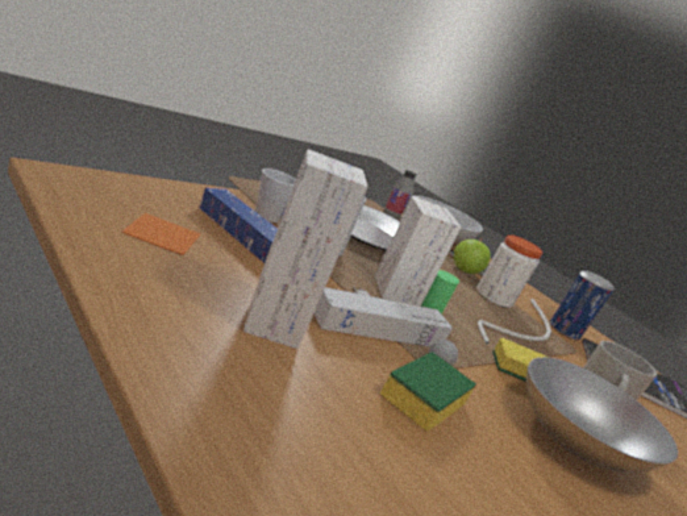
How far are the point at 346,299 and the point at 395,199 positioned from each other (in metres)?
0.649

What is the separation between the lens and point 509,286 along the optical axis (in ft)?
3.492

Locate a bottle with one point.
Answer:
[400, 195]

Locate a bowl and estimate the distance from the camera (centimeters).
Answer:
[598, 417], 78.2 centimeters

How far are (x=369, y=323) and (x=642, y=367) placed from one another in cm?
45.8

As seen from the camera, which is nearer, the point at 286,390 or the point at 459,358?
the point at 286,390

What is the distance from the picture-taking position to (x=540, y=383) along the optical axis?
78.0 cm

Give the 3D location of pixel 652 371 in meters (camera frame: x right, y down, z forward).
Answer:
(0.469, 0.173, 0.858)

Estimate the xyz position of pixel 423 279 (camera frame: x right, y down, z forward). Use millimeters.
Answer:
(127, 35, 893)

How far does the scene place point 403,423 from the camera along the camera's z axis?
61.4cm

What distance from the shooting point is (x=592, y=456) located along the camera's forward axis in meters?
0.648

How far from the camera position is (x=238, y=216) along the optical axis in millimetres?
881

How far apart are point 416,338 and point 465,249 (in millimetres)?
425

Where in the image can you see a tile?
(162,233)

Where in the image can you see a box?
(238, 221)

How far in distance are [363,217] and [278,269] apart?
2.115 ft

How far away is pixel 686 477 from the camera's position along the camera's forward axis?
761 millimetres

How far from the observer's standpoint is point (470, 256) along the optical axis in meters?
1.159

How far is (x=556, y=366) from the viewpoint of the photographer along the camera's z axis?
798mm
